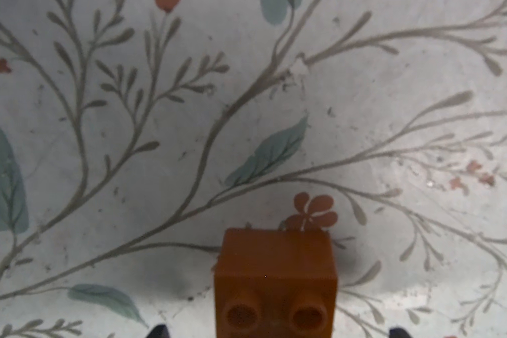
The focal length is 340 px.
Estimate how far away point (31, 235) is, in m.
0.101
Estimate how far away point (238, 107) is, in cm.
8.8
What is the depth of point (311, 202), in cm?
9.8
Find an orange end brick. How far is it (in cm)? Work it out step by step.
Location: (274, 279)
Endpoints: (215, 303), (334, 306)
Span in the image = √((334 − 215)² + (306 − 303)²) = 119 px
True span ≈ 3.0 cm
Distance from the camera = focal length × true span / span in the image = 340 × 3.0 / 119 = 8.6 cm
